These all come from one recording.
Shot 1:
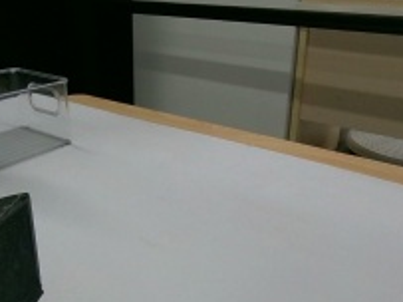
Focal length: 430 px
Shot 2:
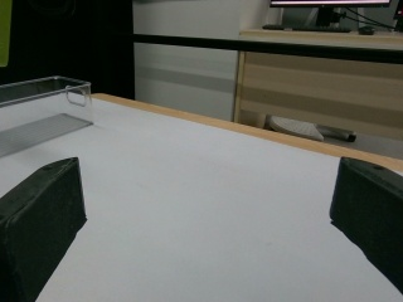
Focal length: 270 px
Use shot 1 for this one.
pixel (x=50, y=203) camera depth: 363 millimeters
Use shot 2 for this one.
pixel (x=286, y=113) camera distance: 1479 millimeters
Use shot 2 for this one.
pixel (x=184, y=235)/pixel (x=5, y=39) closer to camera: pixel (x=184, y=235)
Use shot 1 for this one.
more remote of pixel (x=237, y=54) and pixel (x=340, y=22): pixel (x=237, y=54)
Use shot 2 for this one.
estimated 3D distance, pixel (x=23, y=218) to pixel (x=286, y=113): 1517 millimeters
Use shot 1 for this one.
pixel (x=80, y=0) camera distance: 1405 millimeters
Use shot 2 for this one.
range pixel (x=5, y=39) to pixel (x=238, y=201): 339 millimeters
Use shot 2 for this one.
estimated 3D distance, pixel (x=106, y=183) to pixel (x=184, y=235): 124 millimeters
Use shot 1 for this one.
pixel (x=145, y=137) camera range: 520 millimeters
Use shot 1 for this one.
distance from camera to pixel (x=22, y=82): 503 millimeters
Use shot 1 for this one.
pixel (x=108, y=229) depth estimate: 327 millimeters
